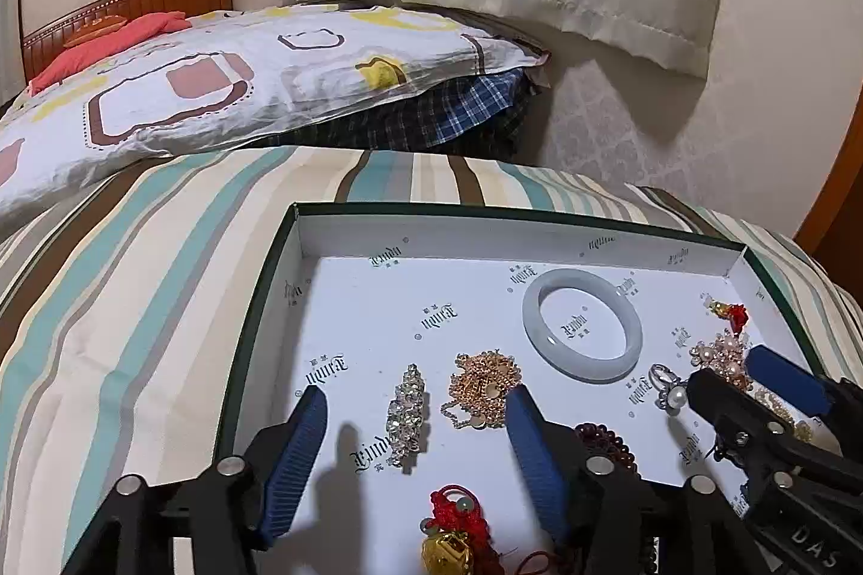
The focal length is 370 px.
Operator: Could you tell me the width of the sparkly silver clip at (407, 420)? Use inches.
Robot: Roughly 0.6 in.
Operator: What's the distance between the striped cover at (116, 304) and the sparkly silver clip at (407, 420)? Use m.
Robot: Around 0.178 m.
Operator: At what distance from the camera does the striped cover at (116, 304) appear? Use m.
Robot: Estimated at 0.163 m.
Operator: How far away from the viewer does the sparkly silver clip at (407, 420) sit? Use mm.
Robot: Approximately 141 mm.
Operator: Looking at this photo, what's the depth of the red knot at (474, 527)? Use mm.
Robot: Roughly 106 mm.
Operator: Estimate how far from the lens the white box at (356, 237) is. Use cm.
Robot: It's 19.5 cm away.
